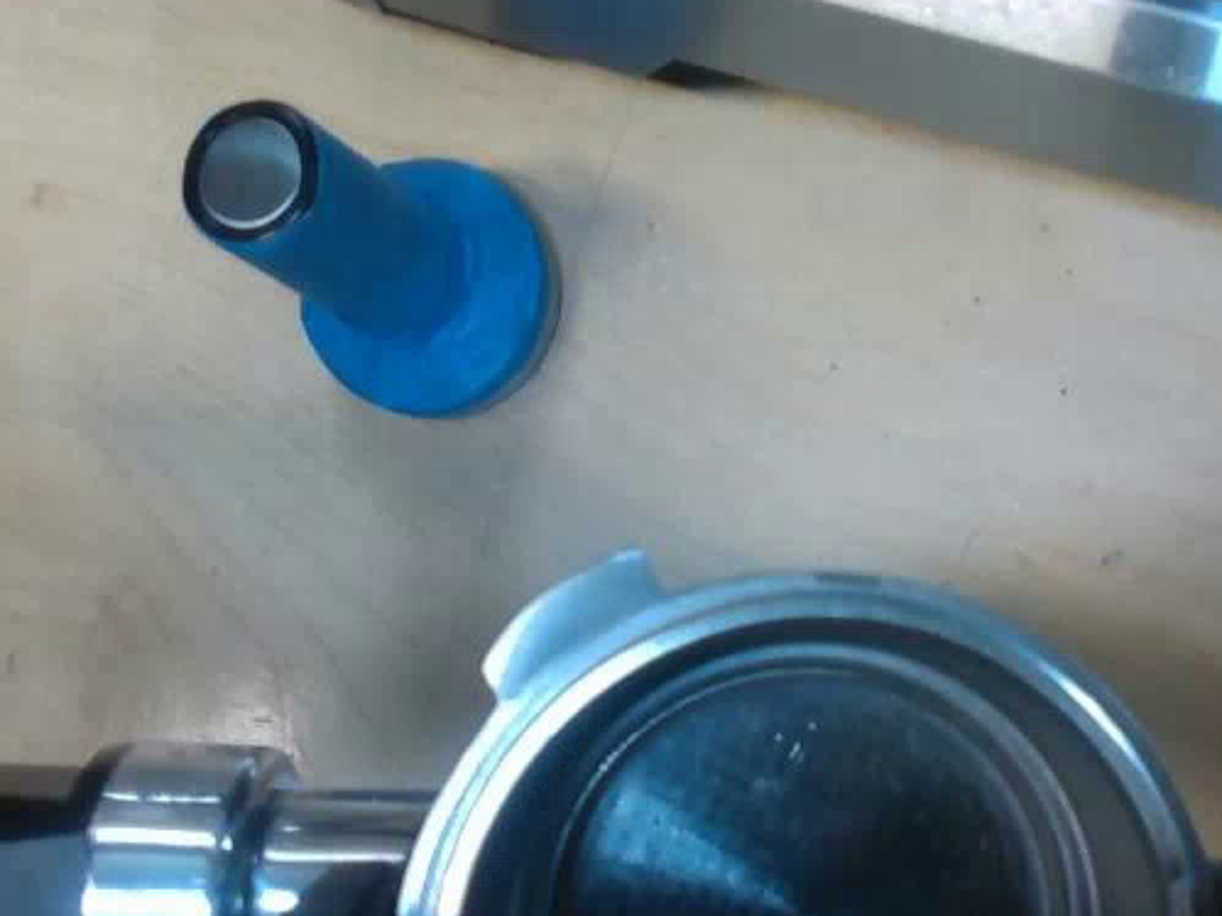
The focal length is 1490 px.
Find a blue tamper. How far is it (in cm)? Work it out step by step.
Pixel: (422, 270)
Endpoints: (186, 208), (552, 326)
Apparent size = sqrt((552 - 186)^2 + (326 - 208)^2) = 385 px
True size ≈ 7.1 cm
Depth = focal length * true size / apparent size = 1490 * 7.1 / 385 = 27.5 cm
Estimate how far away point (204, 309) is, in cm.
31.3
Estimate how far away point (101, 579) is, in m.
0.313
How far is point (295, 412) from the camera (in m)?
0.307
